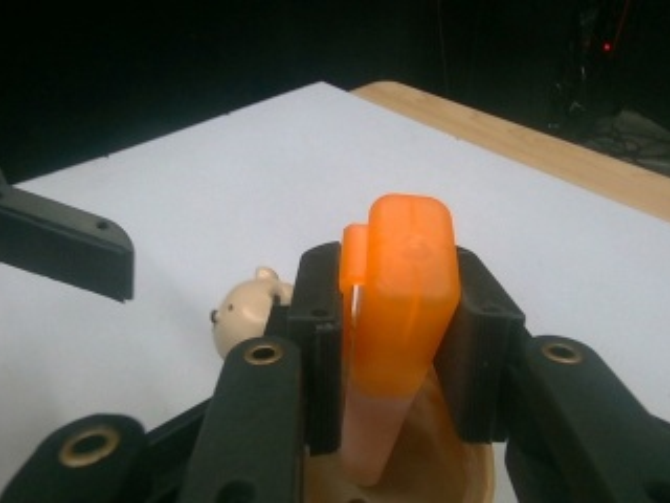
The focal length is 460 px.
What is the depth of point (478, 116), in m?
0.487
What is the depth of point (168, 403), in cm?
21.5
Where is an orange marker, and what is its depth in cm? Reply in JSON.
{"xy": [398, 250], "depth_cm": 8.3}
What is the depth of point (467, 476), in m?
0.094
